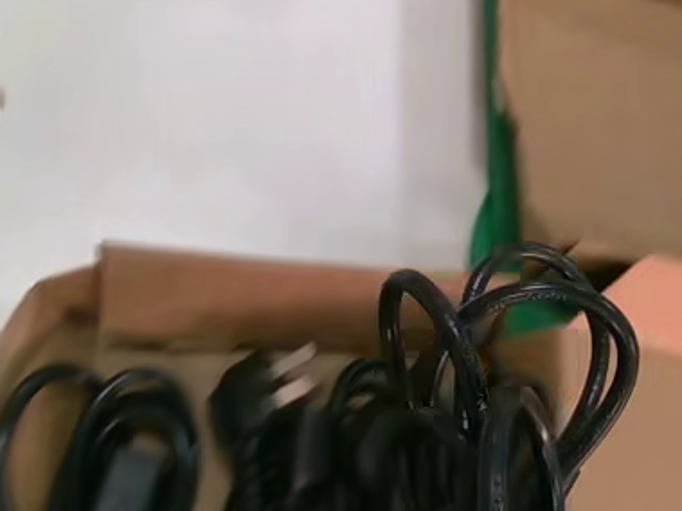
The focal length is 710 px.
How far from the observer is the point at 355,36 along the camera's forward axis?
0.41 m

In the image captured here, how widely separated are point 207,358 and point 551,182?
0.697 feet

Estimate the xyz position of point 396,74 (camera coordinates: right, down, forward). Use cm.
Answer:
(3.3, -10.5, 40.8)

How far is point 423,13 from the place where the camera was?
42.8 centimetres

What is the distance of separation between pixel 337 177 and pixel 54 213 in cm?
13.5

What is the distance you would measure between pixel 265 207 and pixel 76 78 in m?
0.11

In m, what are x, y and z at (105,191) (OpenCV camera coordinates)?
(-0.110, -0.030, 0.350)

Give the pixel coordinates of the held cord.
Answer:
(511, 351)

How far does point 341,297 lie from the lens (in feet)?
1.00

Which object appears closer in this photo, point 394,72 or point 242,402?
point 242,402

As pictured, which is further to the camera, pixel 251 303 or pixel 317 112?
pixel 317 112

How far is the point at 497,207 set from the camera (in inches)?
15.04

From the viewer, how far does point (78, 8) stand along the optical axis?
0.38 m

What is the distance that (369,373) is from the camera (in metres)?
0.32

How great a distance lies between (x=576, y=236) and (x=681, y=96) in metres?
0.19

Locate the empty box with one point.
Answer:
(661, 116)

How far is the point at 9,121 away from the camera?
0.35 meters

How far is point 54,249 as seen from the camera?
1.100 feet
